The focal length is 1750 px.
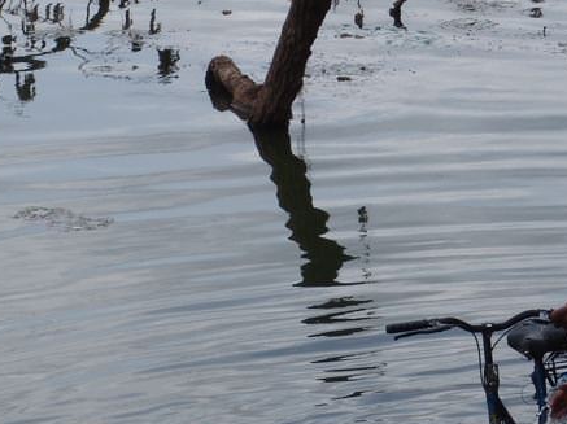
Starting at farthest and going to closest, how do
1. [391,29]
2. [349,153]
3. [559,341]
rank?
[391,29]
[349,153]
[559,341]

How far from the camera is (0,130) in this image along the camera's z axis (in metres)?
12.8

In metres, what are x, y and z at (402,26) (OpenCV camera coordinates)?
(1.13, -1.76, 16.61)

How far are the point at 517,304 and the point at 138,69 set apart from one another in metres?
6.90

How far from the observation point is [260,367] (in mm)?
8158

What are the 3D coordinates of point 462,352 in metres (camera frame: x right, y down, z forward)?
(0.85, 0.67, 8.26)

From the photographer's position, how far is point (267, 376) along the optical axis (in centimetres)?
804

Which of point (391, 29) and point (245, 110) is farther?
point (391, 29)

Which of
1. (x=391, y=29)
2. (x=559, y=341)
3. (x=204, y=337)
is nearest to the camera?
(x=559, y=341)

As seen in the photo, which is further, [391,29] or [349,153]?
[391,29]

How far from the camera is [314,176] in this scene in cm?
1171

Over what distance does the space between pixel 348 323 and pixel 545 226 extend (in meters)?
1.84

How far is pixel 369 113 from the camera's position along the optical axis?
13.2m

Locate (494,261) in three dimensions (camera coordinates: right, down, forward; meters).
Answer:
(1.15, 0.27, 9.42)

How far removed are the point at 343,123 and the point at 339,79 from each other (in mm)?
1496

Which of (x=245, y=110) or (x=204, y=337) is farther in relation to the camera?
(x=245, y=110)

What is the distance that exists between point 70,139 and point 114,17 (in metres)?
5.18

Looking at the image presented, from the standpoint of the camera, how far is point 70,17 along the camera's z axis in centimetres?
1754

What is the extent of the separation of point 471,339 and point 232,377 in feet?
4.10

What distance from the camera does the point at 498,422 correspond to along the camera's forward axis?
547cm

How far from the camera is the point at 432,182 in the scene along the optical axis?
11.2 m

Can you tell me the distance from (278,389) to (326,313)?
1131 millimetres

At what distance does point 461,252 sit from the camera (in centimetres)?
965
